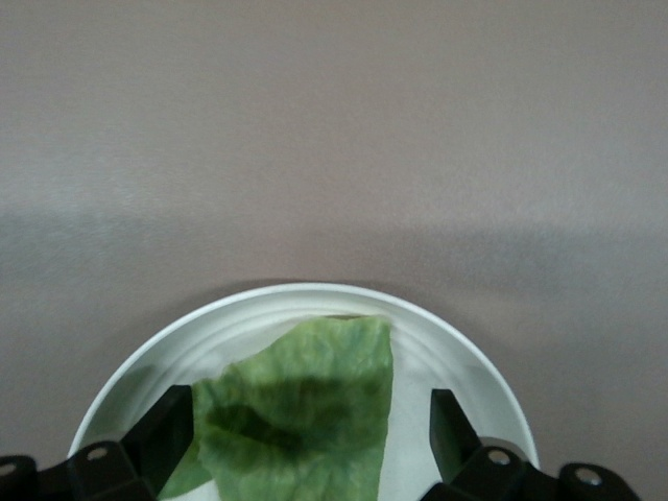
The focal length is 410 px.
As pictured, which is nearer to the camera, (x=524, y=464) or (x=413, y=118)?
(x=524, y=464)

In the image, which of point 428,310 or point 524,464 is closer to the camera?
point 524,464

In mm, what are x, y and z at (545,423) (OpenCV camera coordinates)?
(102, 82, 197)

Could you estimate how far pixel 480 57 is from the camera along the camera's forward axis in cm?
18.5

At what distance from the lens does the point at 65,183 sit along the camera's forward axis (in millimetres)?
175

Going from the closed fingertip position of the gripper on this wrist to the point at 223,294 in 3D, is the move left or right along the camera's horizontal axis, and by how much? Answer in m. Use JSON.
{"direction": "left", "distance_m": 0.041}

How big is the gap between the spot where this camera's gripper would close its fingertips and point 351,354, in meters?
0.027

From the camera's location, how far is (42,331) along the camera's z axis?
0.584 ft

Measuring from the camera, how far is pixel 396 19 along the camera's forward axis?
18.1 centimetres

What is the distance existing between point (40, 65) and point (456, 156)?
186mm

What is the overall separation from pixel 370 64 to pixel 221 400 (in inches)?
6.27

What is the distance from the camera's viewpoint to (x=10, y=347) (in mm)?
178

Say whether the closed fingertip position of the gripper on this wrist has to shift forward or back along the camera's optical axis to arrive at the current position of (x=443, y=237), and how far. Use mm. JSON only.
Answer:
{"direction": "forward", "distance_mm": 23}

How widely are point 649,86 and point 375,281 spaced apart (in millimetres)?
160

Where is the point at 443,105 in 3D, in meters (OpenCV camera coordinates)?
(0.048, -0.068, 0.185)

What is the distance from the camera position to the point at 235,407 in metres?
0.166

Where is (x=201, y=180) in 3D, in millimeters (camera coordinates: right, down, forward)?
(-60, -33, 179)

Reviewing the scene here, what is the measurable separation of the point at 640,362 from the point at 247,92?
228 millimetres

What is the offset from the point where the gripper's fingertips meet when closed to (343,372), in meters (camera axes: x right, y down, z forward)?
(0.013, -0.013, 0.004)

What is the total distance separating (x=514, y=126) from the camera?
188 mm

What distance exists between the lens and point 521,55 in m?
0.186

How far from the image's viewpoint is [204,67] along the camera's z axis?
0.578 ft

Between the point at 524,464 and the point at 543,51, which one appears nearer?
the point at 524,464

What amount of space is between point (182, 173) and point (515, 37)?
16.4cm
